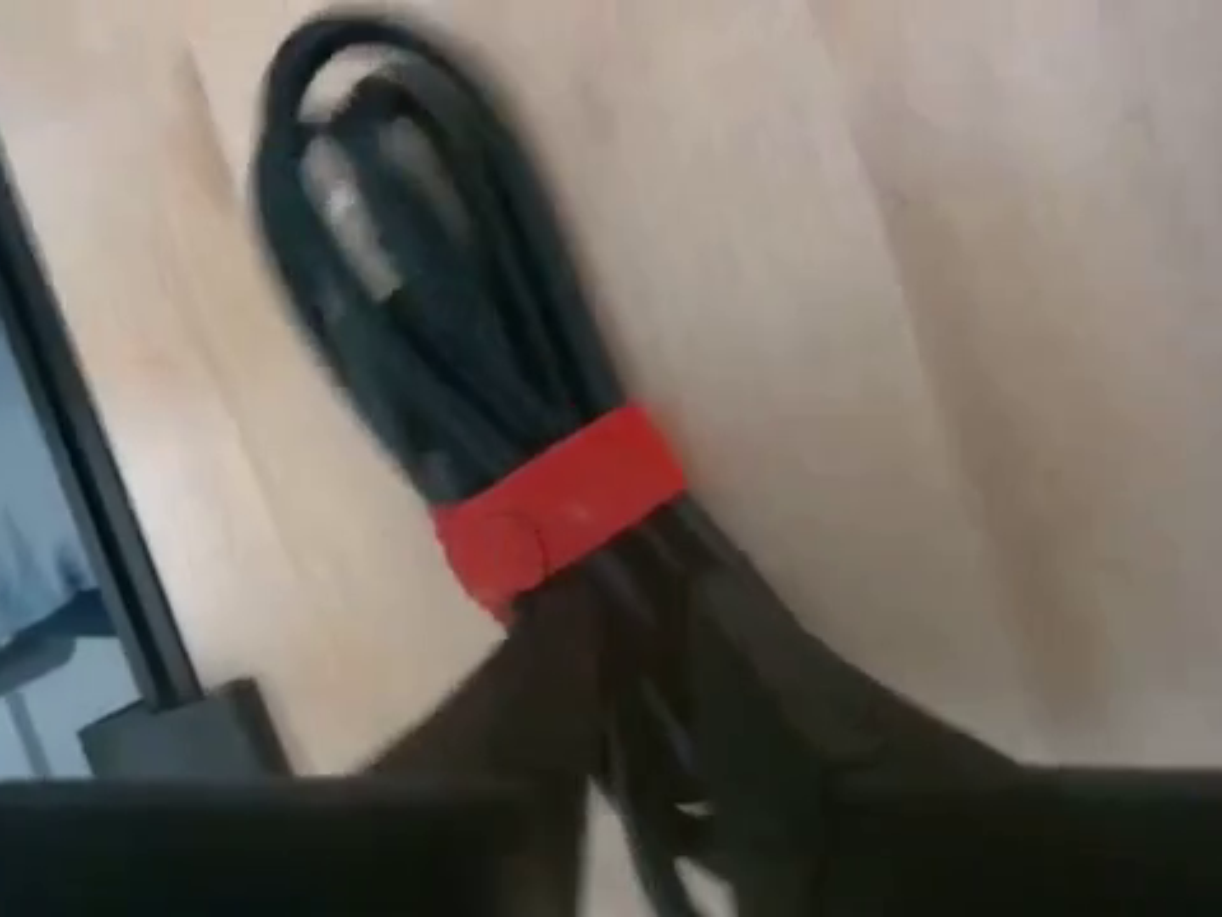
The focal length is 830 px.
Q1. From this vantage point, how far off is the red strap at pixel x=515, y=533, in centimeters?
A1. 10 cm.

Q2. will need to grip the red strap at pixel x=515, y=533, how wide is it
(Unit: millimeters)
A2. 13 mm.

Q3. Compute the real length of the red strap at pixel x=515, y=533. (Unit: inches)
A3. 1 in.

